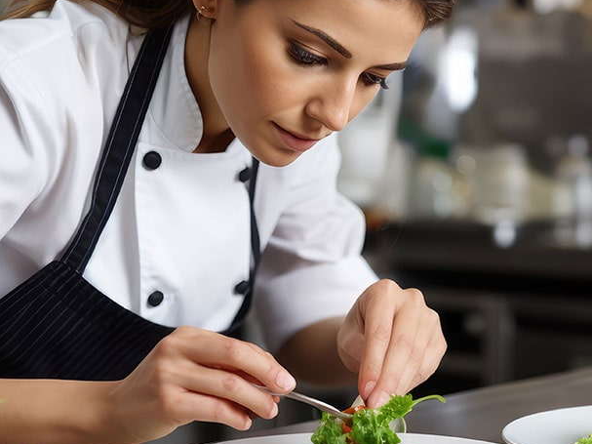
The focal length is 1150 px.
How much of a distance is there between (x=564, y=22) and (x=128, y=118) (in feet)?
13.4

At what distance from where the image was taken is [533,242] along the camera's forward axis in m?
4.36

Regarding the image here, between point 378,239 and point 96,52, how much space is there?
10.5ft

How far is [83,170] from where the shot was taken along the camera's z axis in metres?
1.48

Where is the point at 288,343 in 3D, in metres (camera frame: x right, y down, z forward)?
(-0.01, 0.20, 1.88)

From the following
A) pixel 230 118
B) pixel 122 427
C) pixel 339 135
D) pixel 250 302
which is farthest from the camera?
pixel 339 135

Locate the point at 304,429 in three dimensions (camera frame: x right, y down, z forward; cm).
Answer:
(1, 25, 138)

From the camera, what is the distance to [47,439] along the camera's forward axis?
1213mm

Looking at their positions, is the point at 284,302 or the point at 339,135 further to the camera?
the point at 339,135

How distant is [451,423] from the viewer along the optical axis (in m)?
1.44

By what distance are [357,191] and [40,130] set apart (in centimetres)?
362

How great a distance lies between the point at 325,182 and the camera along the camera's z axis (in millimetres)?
1860

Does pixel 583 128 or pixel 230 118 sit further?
pixel 583 128

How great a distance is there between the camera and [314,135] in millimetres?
1405

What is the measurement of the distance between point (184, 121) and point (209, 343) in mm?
528

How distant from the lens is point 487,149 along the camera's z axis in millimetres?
5471

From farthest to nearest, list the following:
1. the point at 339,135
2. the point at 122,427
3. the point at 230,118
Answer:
the point at 339,135, the point at 230,118, the point at 122,427

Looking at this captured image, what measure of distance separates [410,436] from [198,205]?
0.52 m

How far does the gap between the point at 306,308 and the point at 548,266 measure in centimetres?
255

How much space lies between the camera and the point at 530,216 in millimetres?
5124

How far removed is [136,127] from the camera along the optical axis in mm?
1552

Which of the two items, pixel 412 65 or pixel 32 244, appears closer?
pixel 32 244

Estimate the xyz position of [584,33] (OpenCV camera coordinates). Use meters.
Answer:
(1.32, -0.86, 5.23)
